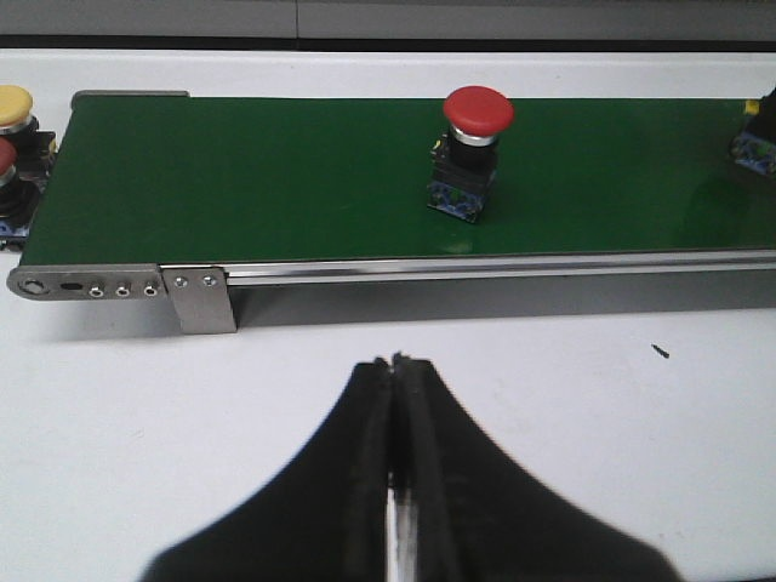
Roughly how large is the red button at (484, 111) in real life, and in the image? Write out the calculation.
Real size ≈ 3.9 cm
Edge pixels: (444, 111), (513, 111)
Apparent size = 513 - 444 = 69 px
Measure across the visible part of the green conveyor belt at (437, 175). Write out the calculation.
Real size ≈ 46.7 cm
Edge pixels: (51, 181), (747, 171)
Apparent size = √((747 - 51)² + (181 - 171)²) = 696 px
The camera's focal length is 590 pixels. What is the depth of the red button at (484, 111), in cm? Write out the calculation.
Distance from the camera = focal length × real size / apparent size = 590 × 3.9 / 69 = 33.3 cm
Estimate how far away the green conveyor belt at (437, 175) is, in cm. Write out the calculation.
Distance from the camera = focal length × real size / apparent size = 590 × 46.7 / 696 = 39.6 cm
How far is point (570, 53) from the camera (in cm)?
62.9
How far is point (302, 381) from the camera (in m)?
0.378
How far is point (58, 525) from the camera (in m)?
0.316
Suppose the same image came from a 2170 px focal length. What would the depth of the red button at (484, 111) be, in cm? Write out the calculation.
Distance from the camera = focal length × real size / apparent size = 2170 × 3.9 / 69 = 122.7 cm
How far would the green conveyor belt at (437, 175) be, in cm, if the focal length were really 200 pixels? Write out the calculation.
Distance from the camera = focal length × real size / apparent size = 200 × 46.7 / 696 = 13.4 cm
